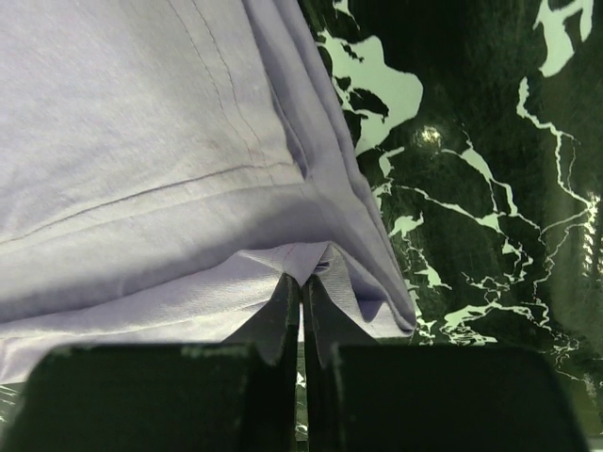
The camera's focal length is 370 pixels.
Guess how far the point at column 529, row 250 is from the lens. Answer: ~16.1 cm
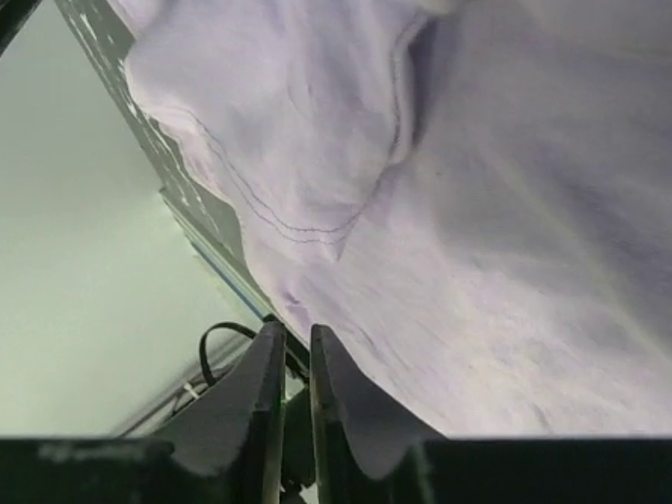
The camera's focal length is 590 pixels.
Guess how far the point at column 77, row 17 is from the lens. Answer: ~39.1 cm
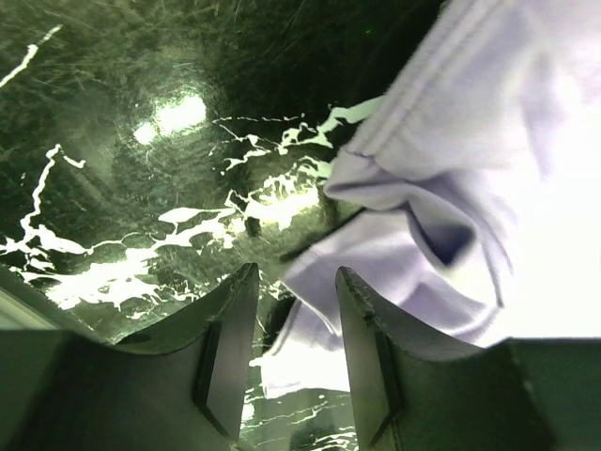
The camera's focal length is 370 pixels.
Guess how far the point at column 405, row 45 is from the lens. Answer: ~11.1 cm
